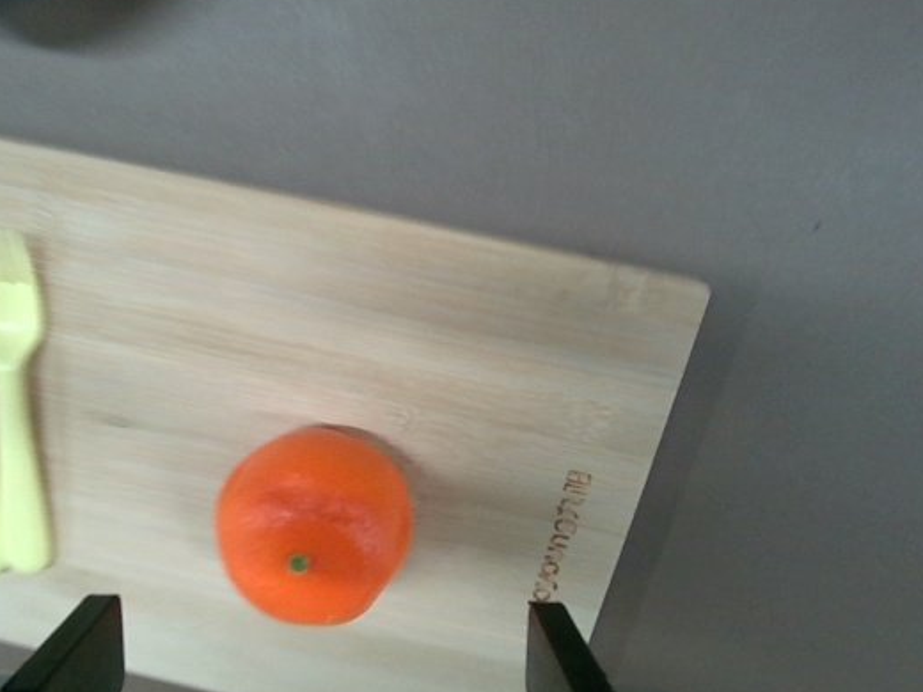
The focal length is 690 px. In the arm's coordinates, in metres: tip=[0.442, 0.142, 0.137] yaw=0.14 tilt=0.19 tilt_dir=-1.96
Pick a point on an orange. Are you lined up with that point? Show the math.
Orange: at (315, 524)
Where the gripper would land: (365, 483)
Offset right in the image ≈ -0.017 m
Offset up in the image ≈ -0.010 m
Image right, in the arm's axes = (cos(yaw), sin(yaw)) = (cos(0.14), sin(0.14)) = (0.990, 0.140)
Image up, in the arm's axes = (-sin(yaw), cos(yaw)) = (-0.140, 0.990)
Move = offset right × image right + offset up × image up = -0.017 × (0.990, 0.140) + (-0.010) × (-0.140, 0.990) = (-0.015, -0.012) m
New position = tip + move = (0.442, 0.142) + (-0.015, -0.012) = (0.427, 0.130) m
Length of the move = √((-0.015)² + (-0.012)²) = 0.019 m
Lined up (within 0.02 m)? 0.019 < 0.02, so yes
